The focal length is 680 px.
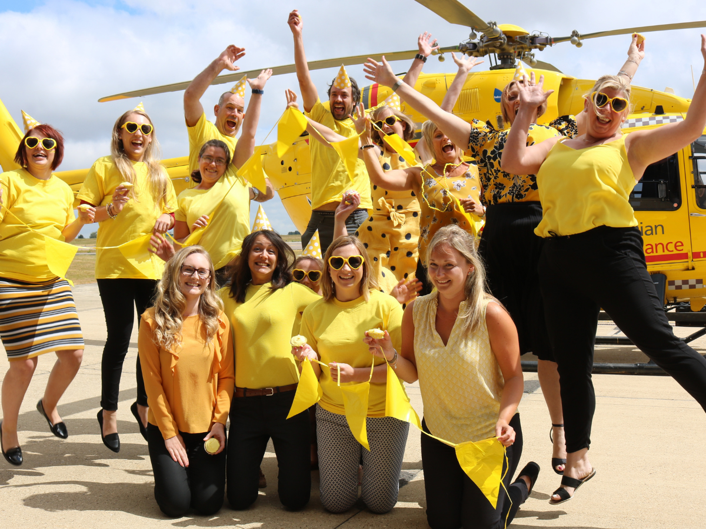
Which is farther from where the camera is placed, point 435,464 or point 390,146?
point 390,146

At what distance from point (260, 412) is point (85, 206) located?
1581 mm

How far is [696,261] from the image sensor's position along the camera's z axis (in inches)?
260

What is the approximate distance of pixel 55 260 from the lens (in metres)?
3.80

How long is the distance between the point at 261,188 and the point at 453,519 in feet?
7.27

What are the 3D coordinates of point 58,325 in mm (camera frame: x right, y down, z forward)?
(-1711, 354, 3890)

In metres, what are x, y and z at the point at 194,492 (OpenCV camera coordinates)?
(-0.74, 1.07, 3.14)

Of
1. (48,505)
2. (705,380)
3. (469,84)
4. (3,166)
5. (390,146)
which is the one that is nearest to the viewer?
(705,380)

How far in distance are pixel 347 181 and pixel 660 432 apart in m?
2.50

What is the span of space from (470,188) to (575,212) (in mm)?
1097

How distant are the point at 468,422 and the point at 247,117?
2.29 m

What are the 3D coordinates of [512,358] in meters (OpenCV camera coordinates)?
(0.67, 0.40, 2.88)

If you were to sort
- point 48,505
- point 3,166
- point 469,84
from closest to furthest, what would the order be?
point 48,505 → point 469,84 → point 3,166

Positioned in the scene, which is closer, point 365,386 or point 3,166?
point 365,386

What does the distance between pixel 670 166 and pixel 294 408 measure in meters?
5.13

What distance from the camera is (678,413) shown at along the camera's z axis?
185 inches

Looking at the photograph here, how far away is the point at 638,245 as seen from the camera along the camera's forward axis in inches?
110

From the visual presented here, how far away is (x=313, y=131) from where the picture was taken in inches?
156

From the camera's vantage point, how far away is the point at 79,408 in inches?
205

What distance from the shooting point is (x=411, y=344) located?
123 inches

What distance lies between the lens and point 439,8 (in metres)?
6.95

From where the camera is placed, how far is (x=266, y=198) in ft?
15.2

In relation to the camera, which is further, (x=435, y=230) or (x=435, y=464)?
(x=435, y=230)
